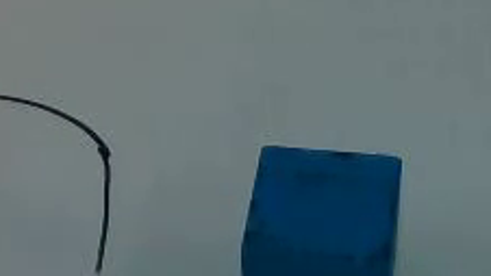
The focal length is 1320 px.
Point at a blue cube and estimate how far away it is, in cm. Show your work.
Position in the image: (320, 242)
Edge pixels: (242, 241), (393, 253)
Size in the image = √((393 - 242)² + (253 - 241)²) = 151 px
True size ≈ 5.0 cm
Distance from the camera = focal length × true size / size in the image = 1320 × 5.0 / 151 = 43.7 cm
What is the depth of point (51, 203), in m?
0.512
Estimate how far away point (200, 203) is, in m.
0.511
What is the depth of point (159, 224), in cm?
50.4
